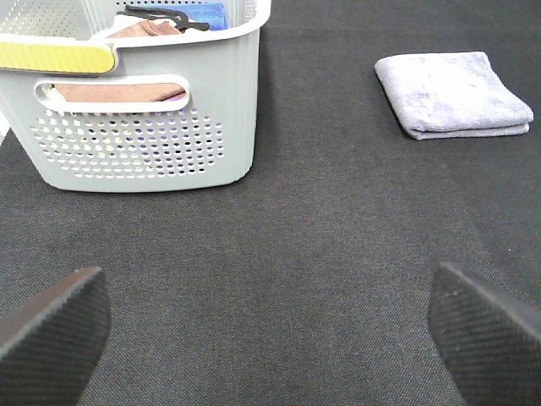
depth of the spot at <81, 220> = 415 mm
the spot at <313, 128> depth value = 509 mm
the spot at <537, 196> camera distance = 450 mm
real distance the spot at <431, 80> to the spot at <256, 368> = 404 mm
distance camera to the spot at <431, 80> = 533 mm
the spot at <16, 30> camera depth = 425 mm
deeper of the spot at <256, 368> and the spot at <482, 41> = The spot at <482, 41>
